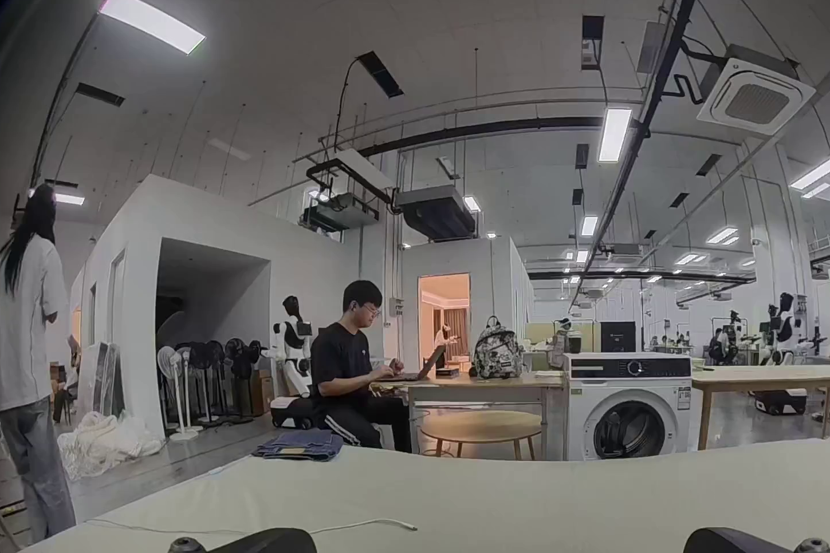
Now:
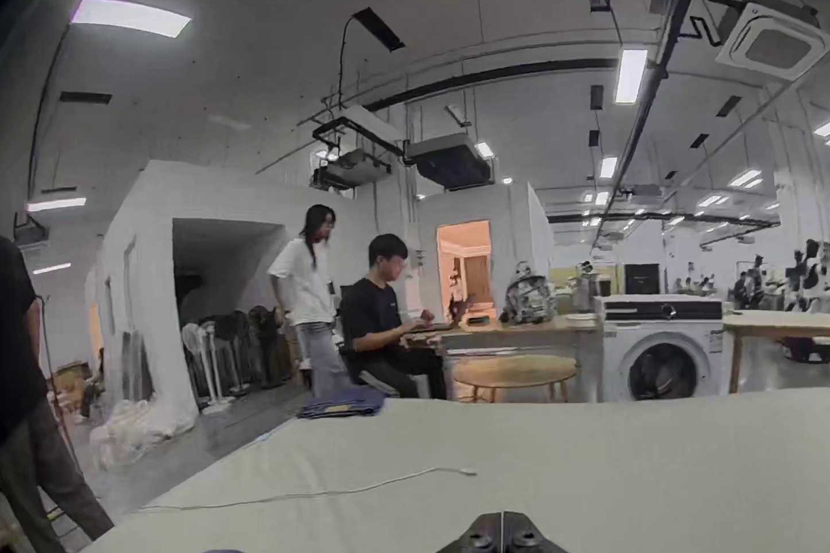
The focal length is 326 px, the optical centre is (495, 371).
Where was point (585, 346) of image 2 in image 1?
[551, 403]
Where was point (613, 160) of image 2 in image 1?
[594, 218]
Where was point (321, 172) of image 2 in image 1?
[311, 212]
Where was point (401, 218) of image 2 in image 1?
[384, 266]
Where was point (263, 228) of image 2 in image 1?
[249, 261]
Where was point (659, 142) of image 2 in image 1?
[639, 201]
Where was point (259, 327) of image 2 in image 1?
[234, 359]
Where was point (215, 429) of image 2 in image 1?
[180, 457]
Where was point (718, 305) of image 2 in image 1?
[686, 362]
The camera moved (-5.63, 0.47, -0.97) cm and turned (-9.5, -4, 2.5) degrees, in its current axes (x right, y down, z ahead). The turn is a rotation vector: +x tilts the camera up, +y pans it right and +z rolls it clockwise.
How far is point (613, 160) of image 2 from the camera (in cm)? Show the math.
Match in image 1: (594, 218)
Lens distortion: too large to triangulate
Estimated depth ≈ 547.4 cm
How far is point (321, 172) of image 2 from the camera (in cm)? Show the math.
Match in image 1: (311, 212)
Lens distortion: too large to triangulate
Estimated depth ≈ 454.5 cm
